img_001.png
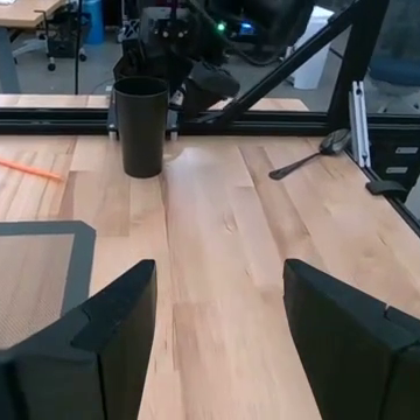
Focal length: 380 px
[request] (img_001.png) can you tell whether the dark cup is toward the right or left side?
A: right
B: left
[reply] B
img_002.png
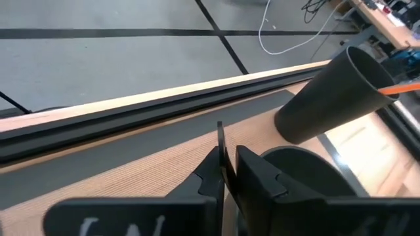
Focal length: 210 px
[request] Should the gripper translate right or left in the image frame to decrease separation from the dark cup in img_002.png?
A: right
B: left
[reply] A
